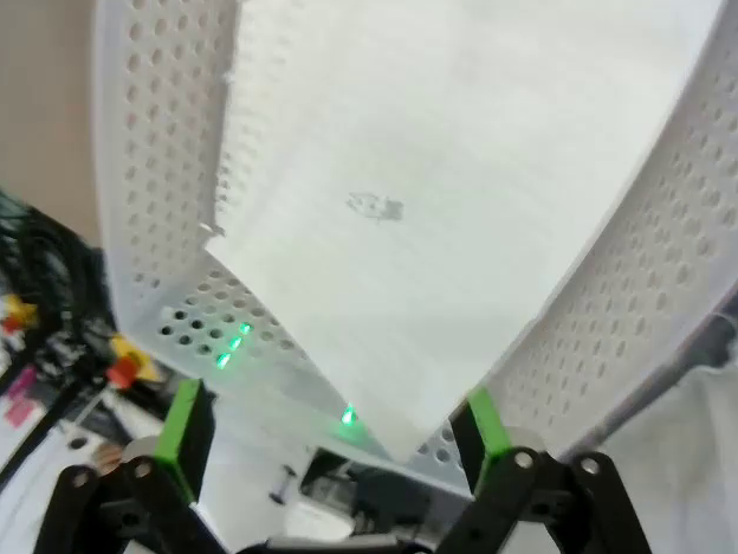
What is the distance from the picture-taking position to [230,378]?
0.659ft

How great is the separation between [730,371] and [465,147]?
1412 mm

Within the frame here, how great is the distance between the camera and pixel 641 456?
1139 mm

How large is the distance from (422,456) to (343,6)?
204mm

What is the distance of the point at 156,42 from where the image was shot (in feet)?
0.427

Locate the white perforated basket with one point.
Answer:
[143, 169]

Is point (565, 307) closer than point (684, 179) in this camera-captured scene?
No

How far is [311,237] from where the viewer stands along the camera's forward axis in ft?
0.696

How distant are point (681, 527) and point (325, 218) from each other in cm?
127.9

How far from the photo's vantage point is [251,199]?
0.700 ft

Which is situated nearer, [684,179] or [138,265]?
[684,179]

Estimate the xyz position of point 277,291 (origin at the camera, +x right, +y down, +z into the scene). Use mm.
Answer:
(-49, 8, 229)

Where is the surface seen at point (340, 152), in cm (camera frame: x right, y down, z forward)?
(-1.3, -5.5, 18.3)

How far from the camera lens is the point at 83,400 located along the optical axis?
0.715 metres

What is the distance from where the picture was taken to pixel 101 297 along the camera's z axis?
0.586m

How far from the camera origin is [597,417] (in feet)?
0.450

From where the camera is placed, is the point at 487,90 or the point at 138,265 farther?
the point at 138,265

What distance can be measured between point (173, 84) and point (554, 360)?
20.8 centimetres
